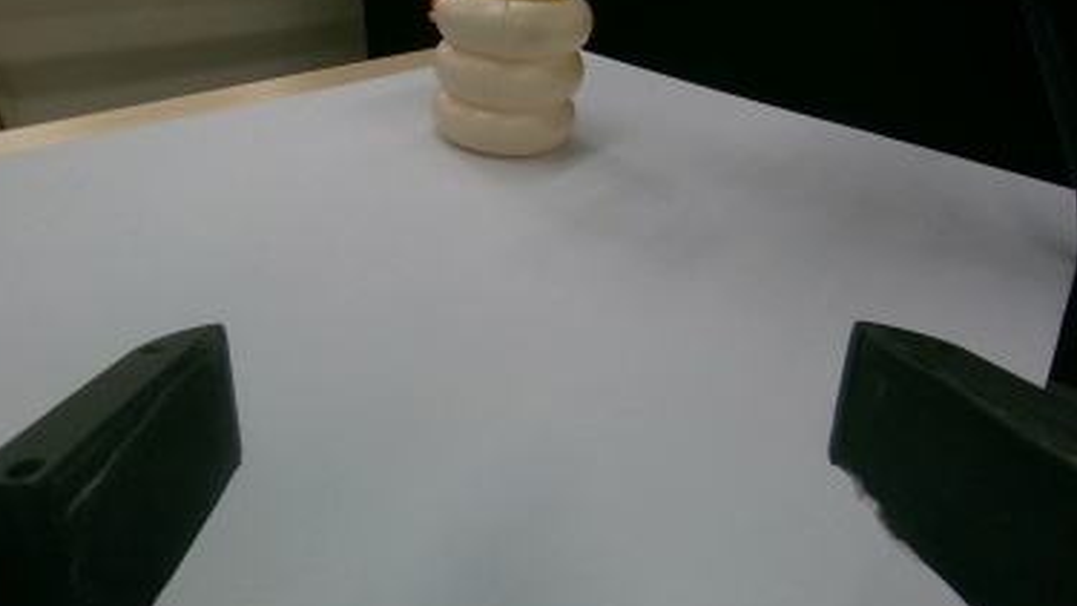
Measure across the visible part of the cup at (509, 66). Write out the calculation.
Physical span ≈ 9.7 cm
Edge pixels: (437, 57), (582, 77)
Apparent span = √((582 - 437)² + (77 - 57)²) = 146 px
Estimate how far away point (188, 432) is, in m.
0.08
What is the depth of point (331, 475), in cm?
20.7
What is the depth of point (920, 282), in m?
0.33
